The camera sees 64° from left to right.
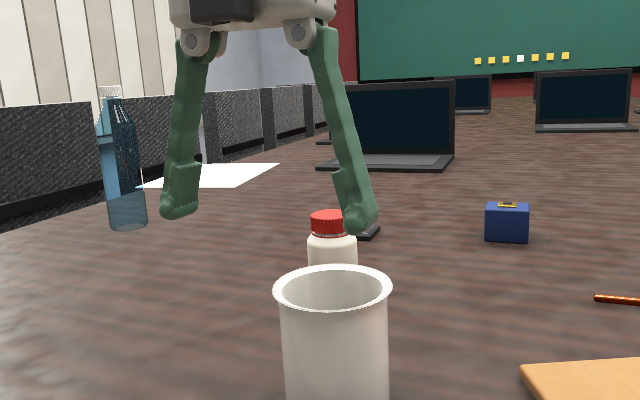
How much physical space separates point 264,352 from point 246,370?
3.2cm

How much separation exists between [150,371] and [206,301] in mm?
145

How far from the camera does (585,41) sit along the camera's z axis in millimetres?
4684

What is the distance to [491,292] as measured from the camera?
0.574m

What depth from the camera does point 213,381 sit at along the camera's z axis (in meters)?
0.431

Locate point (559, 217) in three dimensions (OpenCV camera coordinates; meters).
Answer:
(0.396, 0.029, 0.846)

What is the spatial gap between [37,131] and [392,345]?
1619 mm

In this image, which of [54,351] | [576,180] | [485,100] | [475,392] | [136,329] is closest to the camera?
[475,392]

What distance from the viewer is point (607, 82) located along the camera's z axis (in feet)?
6.621

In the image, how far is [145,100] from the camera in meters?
2.164

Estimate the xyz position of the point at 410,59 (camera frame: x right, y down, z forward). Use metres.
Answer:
(0.935, -1.452, 5.296)

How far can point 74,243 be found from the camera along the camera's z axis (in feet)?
2.778

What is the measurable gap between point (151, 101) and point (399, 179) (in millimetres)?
1386

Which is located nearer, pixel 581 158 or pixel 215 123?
pixel 581 158

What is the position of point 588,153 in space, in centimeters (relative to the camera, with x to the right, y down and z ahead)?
(75.8, -13.1, 144.6)

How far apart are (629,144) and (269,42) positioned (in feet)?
16.457

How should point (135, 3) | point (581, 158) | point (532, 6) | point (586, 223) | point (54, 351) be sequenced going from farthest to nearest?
point (532, 6) > point (135, 3) > point (581, 158) > point (586, 223) > point (54, 351)

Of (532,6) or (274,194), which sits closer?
(274,194)

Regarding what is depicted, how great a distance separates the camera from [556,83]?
2085 mm

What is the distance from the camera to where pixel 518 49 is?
4.903m

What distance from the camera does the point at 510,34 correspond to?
4.899 metres

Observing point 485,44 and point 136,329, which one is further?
point 485,44

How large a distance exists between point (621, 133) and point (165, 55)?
3768 mm
